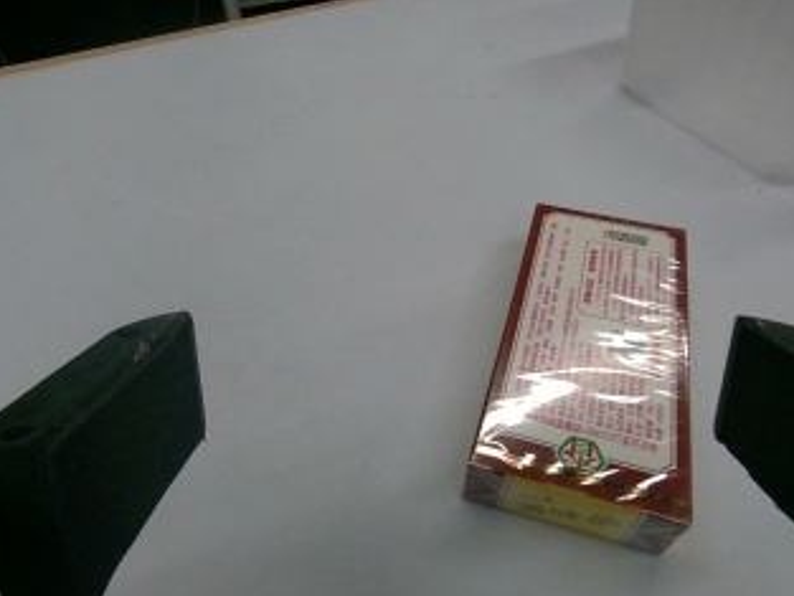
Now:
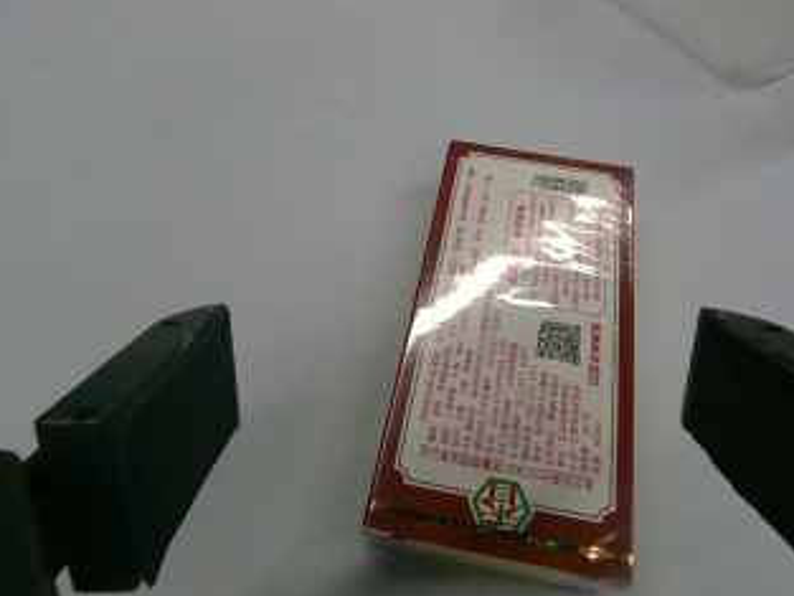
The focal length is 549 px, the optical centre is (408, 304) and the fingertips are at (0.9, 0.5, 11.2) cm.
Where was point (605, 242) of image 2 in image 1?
[662, 279]
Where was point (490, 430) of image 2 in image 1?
[571, 403]
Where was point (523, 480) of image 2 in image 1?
[599, 440]
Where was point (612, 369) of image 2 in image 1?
[671, 367]
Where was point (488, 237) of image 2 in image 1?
[568, 270]
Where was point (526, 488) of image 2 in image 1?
[601, 446]
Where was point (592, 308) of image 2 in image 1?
[653, 324]
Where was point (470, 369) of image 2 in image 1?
[554, 359]
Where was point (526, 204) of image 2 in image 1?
[598, 249]
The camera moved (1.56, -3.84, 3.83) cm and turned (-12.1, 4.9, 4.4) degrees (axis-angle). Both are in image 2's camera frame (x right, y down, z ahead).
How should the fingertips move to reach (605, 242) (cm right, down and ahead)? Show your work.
In image 1: (662, 279)
Lens distortion: small
With the camera's turn undone = (662, 279) rotated by (12.1, -4.9, -4.4) degrees = (608, 145)
Parallax in y = 145 - 242 = -97 px
Pixels from centre = 145 - 304 = -159 px
Depth = (focal length * move down - pixels from centre * move ahead) / parallax = (549 * (-3.84) - (-159) * 3.83) / (-97) = (-2108.16 - (-608.97)) / (-97) = -1499.19 / (-97) = 15.5 cm
Right of the camera = (x - centre x) * depth / focal length = (605 - 408) * 15.5 / 549 = 5.6 cm
Down from the camera = (y - centre y) * depth / focal length = (242 - 304) * 15.5 / 549 = -1.8 cm
From the fingertips = (right, down, depth) - fingertips = (5.6, -1.8, 15.5) - (0.9, 0.5, 11.2) = (4.7, -2.3, 4.3) cm
Between the fingers? no
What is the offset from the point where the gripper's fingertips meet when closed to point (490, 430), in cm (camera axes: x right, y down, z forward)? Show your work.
In image 1: (571, 403)
Lens distortion: small
With the camera's turn undone = (571, 403) rotated by (12.1, -4.9, -4.4) degrees = (522, 275)
Parallax in y = 275 - 430 = -155 px
Pixels from centre = 275 - 304 = -29 px
Depth = (focal length * move down - pixels from centre * move ahead) / parallax = (549 * (-3.84) - (-29) * 3.83) / (-155) = (-2108.16 - (-111.07)) / (-155) = -1997.09 / (-155) = 12.9 cm
Right of the camera = (x - centre x) * depth / focal length = (490 - 408) * 12.9 / 549 = 1.9 cm
Down from the camera = (y - centre y) * depth / focal length = (430 - 304) * 12.9 / 549 = 3.0 cm
From the fingertips = (right, down, depth) - fingertips = (1.9, 3.0, 12.9) - (0.9, 0.5, 11.2) = (1.0, 2.5, 1.7) cm
Between the fingers? no
